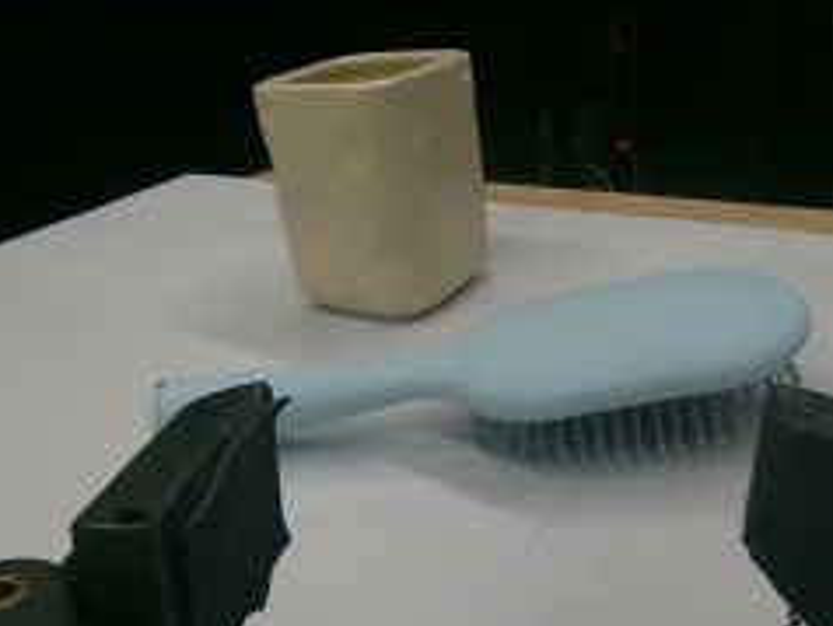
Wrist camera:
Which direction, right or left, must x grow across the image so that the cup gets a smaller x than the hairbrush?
right
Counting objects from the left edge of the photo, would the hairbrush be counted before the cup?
no
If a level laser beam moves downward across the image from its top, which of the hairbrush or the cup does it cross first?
the cup
